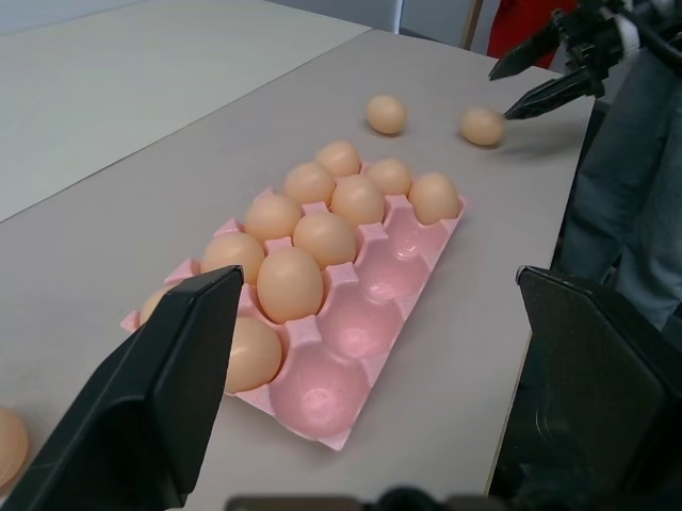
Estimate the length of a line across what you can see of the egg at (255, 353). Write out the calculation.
True size ≈ 3.3 cm
Edge pixels: (250, 389), (261, 322)
Size in pixels = √((261 - 250)² + (389 - 322)²) = 68 px
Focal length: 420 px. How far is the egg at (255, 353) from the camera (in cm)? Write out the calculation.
Depth = focal length · true size / size in pixels = 420 · 3.3 / 68 = 20.4 cm
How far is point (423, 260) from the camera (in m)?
0.27
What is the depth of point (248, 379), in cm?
19.8
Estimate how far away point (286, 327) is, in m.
0.22
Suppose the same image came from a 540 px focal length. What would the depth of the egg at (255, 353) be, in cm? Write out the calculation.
Depth = focal length · true size / size in pixels = 540 · 3.3 / 68 = 26.2 cm
